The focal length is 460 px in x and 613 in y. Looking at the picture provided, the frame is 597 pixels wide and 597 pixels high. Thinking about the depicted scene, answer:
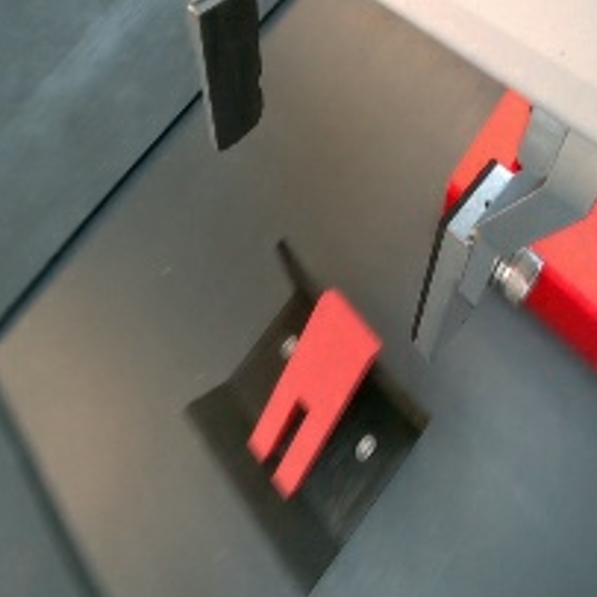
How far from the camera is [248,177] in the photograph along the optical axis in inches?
15.15

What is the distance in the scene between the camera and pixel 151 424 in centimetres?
35.0

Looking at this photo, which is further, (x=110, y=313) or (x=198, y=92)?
(x=198, y=92)

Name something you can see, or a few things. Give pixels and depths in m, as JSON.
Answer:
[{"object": "fixture", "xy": [313, 451], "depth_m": 0.286}]

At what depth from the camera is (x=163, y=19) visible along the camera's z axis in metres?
0.386

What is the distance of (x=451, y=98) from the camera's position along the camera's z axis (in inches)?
14.60

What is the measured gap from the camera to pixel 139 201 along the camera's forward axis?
0.397 metres

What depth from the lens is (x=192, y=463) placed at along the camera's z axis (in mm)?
337

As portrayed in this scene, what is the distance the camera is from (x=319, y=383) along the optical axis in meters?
0.277

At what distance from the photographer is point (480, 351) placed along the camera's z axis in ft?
1.054

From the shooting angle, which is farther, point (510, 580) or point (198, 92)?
point (198, 92)

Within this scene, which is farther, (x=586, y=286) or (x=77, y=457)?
(x=77, y=457)

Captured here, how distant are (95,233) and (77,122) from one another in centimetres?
7.0

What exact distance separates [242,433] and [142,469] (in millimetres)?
85

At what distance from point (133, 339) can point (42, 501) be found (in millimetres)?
114

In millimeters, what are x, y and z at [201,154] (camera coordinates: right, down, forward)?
(-84, -93, 398)

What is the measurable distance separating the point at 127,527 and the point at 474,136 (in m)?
0.346

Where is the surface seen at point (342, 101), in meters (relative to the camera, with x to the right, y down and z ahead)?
(0.037, -0.125, 0.387)
